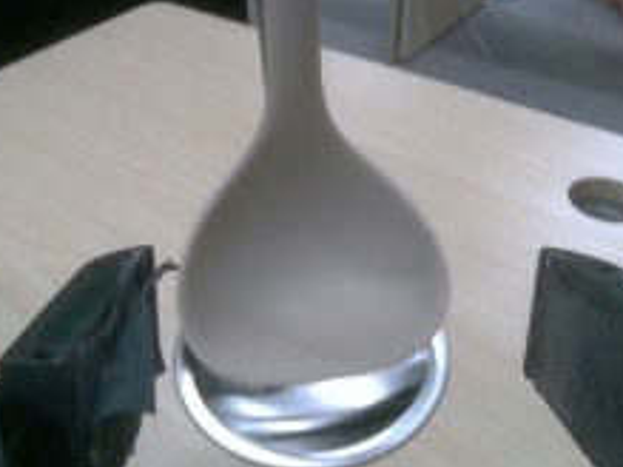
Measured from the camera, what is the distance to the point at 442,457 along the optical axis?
0.959 ft

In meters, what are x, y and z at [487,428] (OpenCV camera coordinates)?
(0.086, 0.096, 0.303)

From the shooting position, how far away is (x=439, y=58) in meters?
2.08

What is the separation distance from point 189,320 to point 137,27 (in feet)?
1.79

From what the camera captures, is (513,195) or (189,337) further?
(513,195)

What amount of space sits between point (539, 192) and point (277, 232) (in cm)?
30.2

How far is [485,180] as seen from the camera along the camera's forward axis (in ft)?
1.48

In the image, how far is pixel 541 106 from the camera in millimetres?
1838

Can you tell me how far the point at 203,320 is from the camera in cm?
19.3

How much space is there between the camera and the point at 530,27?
2.22m

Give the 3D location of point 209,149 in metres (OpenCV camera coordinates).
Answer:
(-0.081, -0.065, 0.482)

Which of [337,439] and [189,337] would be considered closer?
[189,337]

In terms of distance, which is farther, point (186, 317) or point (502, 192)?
point (502, 192)

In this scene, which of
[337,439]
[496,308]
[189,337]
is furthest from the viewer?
[496,308]

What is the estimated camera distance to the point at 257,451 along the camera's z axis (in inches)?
11.55

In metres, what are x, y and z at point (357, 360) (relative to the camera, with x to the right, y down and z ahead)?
(0.014, 0.040, 0.196)

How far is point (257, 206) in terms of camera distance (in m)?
0.19

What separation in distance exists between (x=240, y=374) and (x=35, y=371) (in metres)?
0.13

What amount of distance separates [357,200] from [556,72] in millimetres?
2013

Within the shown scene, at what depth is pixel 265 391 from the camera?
12.52 inches

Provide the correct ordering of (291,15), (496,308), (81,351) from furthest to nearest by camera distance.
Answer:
(496,308) > (291,15) > (81,351)

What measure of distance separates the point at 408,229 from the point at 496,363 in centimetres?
17.0

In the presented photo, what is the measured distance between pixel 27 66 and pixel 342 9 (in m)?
1.92
